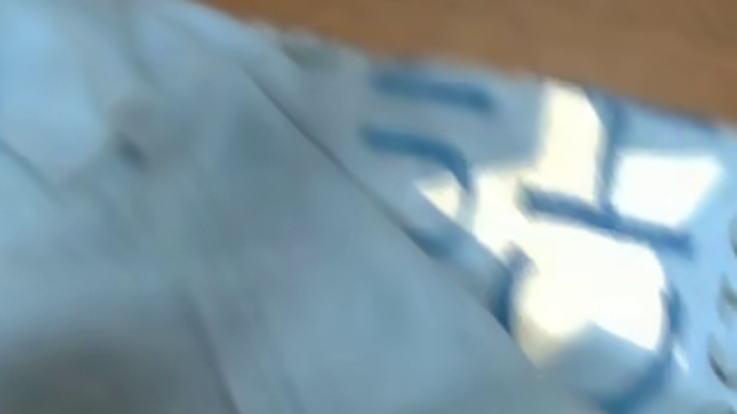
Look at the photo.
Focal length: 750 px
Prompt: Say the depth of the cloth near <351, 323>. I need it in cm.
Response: approx. 20.2 cm

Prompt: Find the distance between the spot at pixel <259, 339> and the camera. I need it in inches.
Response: approx. 7.9 in

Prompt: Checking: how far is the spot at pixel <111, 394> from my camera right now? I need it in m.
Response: approx. 0.197 m

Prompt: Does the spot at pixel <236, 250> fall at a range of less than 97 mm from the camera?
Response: no

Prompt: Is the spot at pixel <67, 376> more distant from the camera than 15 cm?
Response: yes

